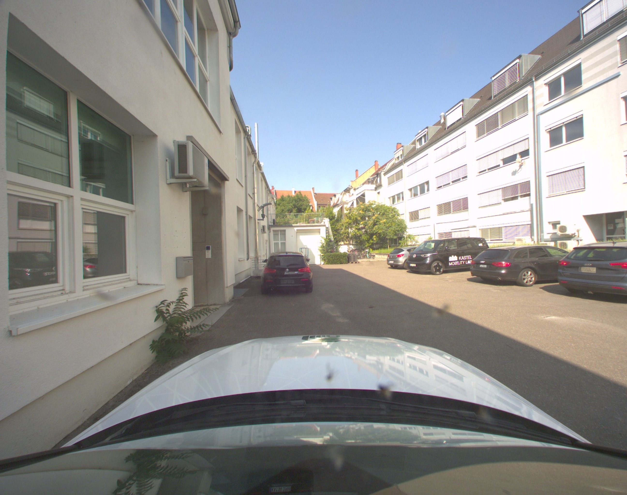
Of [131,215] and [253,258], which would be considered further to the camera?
[253,258]

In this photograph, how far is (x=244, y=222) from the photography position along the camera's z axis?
12074 millimetres

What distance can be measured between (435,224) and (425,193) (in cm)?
426

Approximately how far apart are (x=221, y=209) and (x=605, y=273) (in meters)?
9.89

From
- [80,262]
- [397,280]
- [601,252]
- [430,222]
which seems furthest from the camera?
[430,222]

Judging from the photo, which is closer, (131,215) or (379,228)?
(131,215)

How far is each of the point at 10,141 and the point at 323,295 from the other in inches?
269

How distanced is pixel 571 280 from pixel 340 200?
155 feet

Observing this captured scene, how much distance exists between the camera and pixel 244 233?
1195cm

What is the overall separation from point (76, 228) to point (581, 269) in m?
10.3

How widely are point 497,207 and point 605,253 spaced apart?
15.0 metres

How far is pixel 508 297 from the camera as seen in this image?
6.49 m

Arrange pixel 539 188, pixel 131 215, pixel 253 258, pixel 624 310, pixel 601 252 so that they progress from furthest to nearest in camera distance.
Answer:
pixel 539 188 → pixel 253 258 → pixel 601 252 → pixel 624 310 → pixel 131 215

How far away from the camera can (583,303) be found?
226 inches

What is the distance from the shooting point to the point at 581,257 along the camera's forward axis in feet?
20.4

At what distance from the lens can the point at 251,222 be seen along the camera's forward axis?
1453 cm

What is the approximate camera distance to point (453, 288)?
8226 millimetres

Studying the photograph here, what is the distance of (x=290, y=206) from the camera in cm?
5219

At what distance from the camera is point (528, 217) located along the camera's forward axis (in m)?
16.9

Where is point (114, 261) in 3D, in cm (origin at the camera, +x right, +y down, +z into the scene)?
(-286, 22, 329)

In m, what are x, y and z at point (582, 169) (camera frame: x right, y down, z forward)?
(15.80, -4.55, 14.01)

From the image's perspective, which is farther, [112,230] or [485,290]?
[485,290]

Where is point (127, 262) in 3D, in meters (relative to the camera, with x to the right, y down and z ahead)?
(-2.60, 0.22, 3.20)
